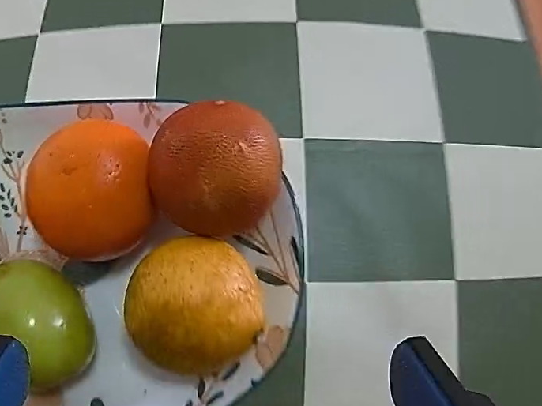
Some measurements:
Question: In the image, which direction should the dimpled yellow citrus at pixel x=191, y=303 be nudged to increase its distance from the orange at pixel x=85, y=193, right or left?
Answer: Right.

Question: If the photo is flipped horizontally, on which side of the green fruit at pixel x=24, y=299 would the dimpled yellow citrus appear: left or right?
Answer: Left.

